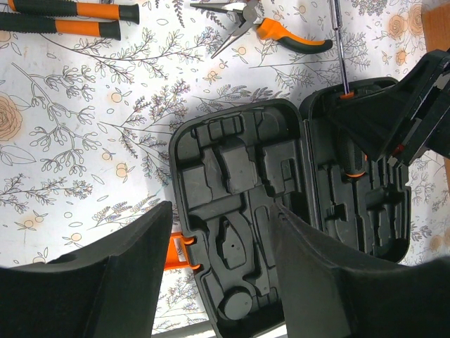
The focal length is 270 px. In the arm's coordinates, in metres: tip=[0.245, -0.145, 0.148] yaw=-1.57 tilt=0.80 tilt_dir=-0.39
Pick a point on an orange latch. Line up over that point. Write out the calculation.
Orange latch: at (172, 260)
Spot straight below the gripper: (179, 176)
Offset right in the picture ≈ -0.003 m
Offset up in the picture ≈ -0.094 m
Picture right, in the arm's axes = (cos(yaw), sin(yaw)) = (cos(-1.57), sin(-1.57)) = (0.001, -1.000)
Picture up, in the arm's axes = (-sin(yaw), cos(yaw)) = (1.000, 0.001)
Move = offset right × picture right + offset up × picture up = -0.003 × (0.001, -1.000) + (-0.094) × (1.000, 0.001) = (-0.094, 0.003) m
Target = tip + move = (0.245, -0.145) + (-0.094, 0.003) = (0.151, -0.142) m
Distance to move = √((-0.094)² + 0.003²) = 0.094 m
Lined up to begin with (within 0.02 m)? 0.094 ≥ 0.02, so no
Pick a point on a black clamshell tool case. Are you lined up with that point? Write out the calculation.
Black clamshell tool case: at (242, 158)
Spot straight below the gripper: (179, 176)
Offset right in the picture ≈ 0.065 m
Offset up in the picture ≈ 0.013 m
Picture right, in the arm's axes = (cos(yaw), sin(yaw)) = (cos(-1.57), sin(-1.57)) = (0.001, -1.000)
Picture up, in the arm's axes = (-sin(yaw), cos(yaw)) = (1.000, 0.001)
Move = offset right × picture right + offset up × picture up = 0.065 × (0.001, -1.000) + 0.013 × (1.000, 0.001) = (0.013, -0.065) m
Target = tip + move = (0.245, -0.145) + (0.013, -0.065) = (0.258, -0.210) m
Distance to move = √(0.013² + (-0.065)²) = 0.066 m
Lined up (within 0.02 m)? 0.066 ≥ 0.02, so no
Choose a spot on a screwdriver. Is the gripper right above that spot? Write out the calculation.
Screwdriver: at (91, 10)
Spot straight below the gripper: (179, 176)
Offset right in the picture ≈ -0.064 m
Offset up in the picture ≈ 0.137 m
Picture right, in the arm's axes = (cos(yaw), sin(yaw)) = (cos(-1.57), sin(-1.57)) = (0.001, -1.000)
Picture up, in the arm's axes = (-sin(yaw), cos(yaw)) = (1.000, 0.001)
Move = offset right × picture right + offset up × picture up = -0.064 × (0.001, -1.000) + 0.137 × (1.000, 0.001) = (0.137, 0.064) m
Target = tip + move = (0.245, -0.145) + (0.137, 0.064) = (0.382, -0.081) m
Distance to move = √(0.137² + 0.064²) = 0.151 m
Lined up (within 0.02 m)? 0.151 ≥ 0.02, so no
